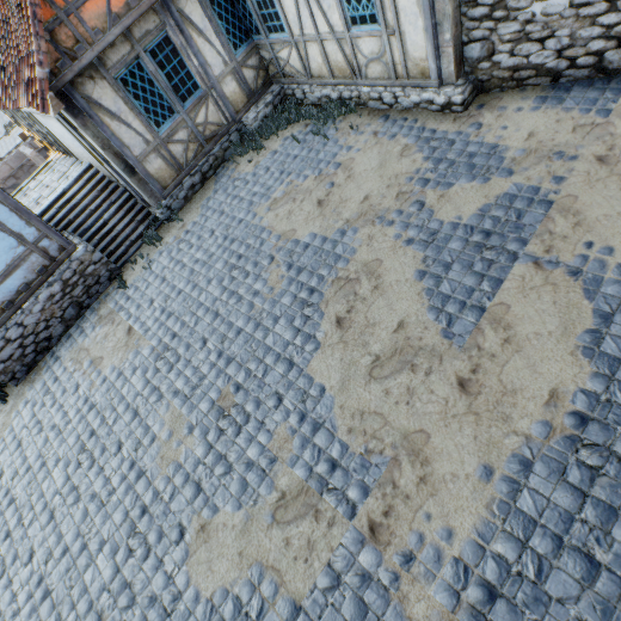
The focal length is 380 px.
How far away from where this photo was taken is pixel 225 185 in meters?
9.24

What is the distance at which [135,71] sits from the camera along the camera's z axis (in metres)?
7.78

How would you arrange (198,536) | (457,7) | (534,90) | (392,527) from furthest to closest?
(534,90), (457,7), (198,536), (392,527)

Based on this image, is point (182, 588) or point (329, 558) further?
point (182, 588)

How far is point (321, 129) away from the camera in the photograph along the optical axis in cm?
856

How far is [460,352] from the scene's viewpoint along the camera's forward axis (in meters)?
4.98

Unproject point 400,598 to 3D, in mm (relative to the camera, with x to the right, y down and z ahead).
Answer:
(919, 2953, 3897)

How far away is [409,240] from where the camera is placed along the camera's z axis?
625cm

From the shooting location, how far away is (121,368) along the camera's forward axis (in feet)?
23.9

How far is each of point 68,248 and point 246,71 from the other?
237 inches

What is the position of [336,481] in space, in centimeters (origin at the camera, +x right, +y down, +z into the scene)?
(32, 213, 472)

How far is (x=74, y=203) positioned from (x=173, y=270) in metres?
3.39

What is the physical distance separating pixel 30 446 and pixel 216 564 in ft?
15.8

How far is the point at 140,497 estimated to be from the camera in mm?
5657

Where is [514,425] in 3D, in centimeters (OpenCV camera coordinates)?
(228, 130, 433)

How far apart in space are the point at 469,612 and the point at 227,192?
8559 millimetres

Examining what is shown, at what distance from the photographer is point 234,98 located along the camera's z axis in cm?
953

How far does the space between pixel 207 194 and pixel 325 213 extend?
11.8 ft

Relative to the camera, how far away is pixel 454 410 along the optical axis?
4.64 metres

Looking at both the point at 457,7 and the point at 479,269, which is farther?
the point at 457,7

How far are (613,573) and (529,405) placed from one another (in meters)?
1.59

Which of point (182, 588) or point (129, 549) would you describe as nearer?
point (182, 588)

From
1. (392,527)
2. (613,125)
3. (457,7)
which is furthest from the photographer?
(457,7)
